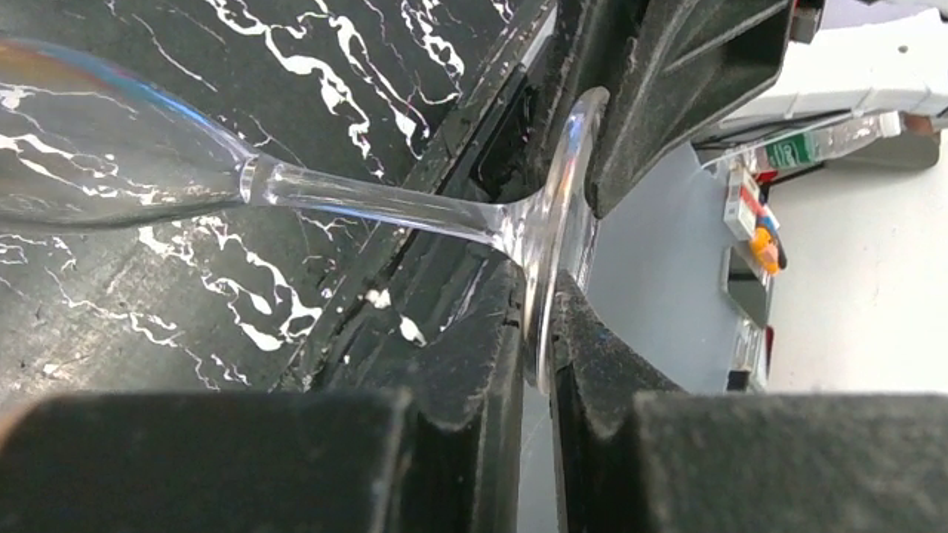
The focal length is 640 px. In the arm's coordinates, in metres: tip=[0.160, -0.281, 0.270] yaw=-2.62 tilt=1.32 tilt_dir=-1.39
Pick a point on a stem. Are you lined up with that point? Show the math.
Stem: at (280, 184)
Going straight down, the gripper lands at: (112, 321)
Gap right in the image ≈ -0.035 m (measured parallel to the ground, though from here the point appears right of the landing spot)
Gap up in the image ≈ 0.023 m
Image right, in the arm's axes = (cos(yaw), sin(yaw)) = (cos(-2.62), sin(-2.62)) = (-0.867, -0.498)
Image up, in the arm's axes = (-sin(yaw), cos(yaw)) = (0.498, -0.867)
Move = gap right * image right + gap up * image up = -0.035 * (-0.867, -0.498) + 0.023 * (0.498, -0.867) = (0.042, -0.003) m
New position = tip + move = (0.160, -0.281) + (0.042, -0.003) = (0.202, -0.284) m
Length of the move = sqrt(0.042^2 + (-0.003)^2) = 0.042 m
Lined up (within 0.02 m)? 0.042 >= 0.02, so no
